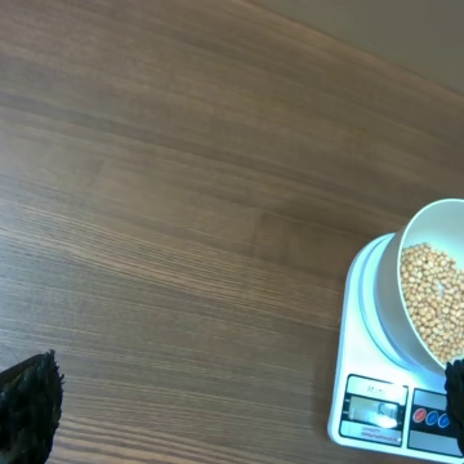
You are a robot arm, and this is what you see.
Input: What move do the gripper fingers need, in their own frame, to reach the small white scale @ (x=387, y=418) (centimetres)? No need to be exact.
Output: right by 11 cm, then down by 25 cm, then forward by 20 cm
